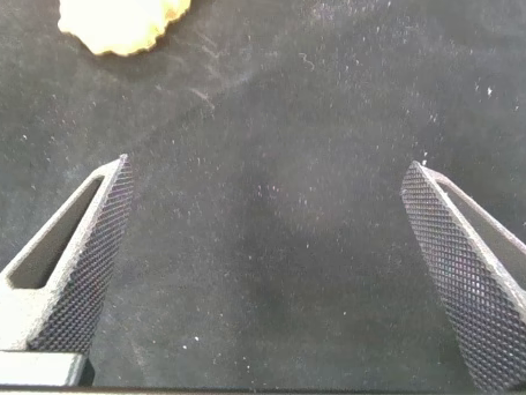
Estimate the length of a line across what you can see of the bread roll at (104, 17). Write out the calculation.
Physical span ≈ 7.1 cm
Edges: (60, 17), (179, 17)
Span in the image = 179 − 60 = 119 px
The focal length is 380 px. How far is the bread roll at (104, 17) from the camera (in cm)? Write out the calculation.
Distance = focal length × physical span ÷ span in the image = 380 × 7.1 ÷ 119 = 22.7 cm
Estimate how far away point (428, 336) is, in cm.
16.9
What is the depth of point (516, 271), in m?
0.085
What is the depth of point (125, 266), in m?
0.181
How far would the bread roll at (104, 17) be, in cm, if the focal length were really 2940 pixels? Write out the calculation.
Distance = focal length × physical span ÷ span in the image = 2940 × 7.1 ÷ 119 = 175.4 cm
